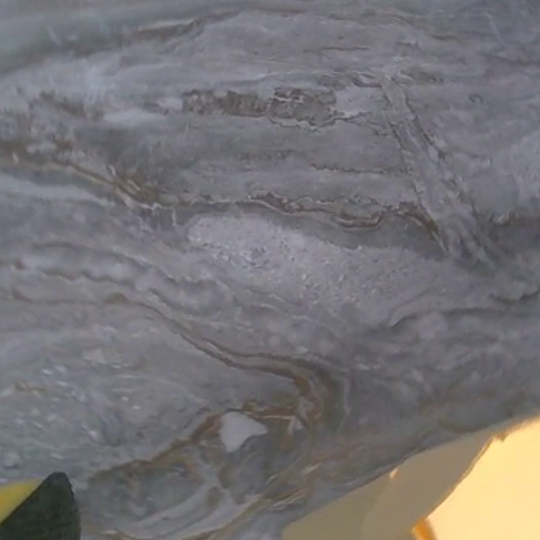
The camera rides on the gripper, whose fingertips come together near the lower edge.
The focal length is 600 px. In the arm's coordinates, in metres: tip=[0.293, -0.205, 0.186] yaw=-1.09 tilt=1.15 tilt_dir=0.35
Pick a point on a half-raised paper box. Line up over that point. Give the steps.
Half-raised paper box: at (437, 534)
Spot straight below the gripper: below the image
Error right in the image ≈ 0.052 m
Error up in the image ≈ 0.020 m
Image right, in the arm's axes = (cos(yaw), sin(yaw)) = (cos(-1.09), sin(-1.09)) = (0.462, -0.887)
Image up, in the arm's axes = (-sin(yaw), cos(yaw)) = (0.887, 0.462)
Move = error right * image right + error up * image up = 0.052 * (0.462, -0.887) + 0.020 * (0.887, 0.462) = (0.042, -0.037) m
New position = tip + move = (0.293, -0.205) + (0.042, -0.037) = (0.335, -0.242) m
Distance to move = sqrt(0.042^2 + (-0.037)^2) = 0.056 m
Lined up already (within 0.02 m)? 0.056 >= 0.02, so no
